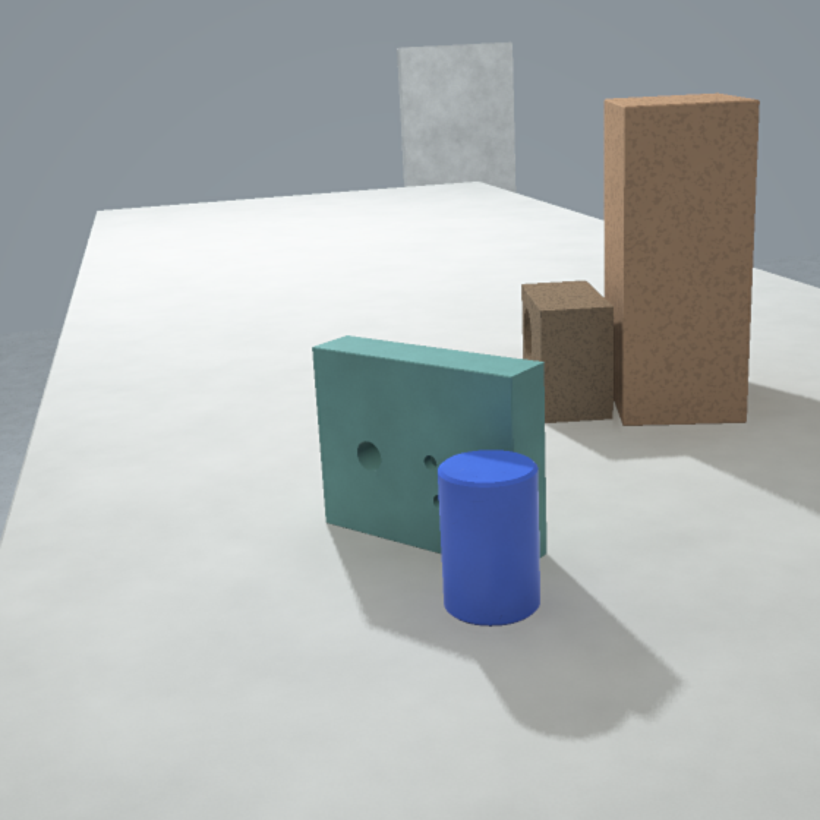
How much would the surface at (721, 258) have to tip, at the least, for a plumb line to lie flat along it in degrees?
0
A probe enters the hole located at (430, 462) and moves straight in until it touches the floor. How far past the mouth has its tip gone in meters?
0.005
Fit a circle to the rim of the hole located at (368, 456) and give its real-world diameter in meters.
0.015
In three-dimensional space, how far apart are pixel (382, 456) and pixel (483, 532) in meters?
0.098
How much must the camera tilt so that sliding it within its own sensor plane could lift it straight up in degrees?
17
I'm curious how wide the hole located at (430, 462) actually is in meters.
0.007
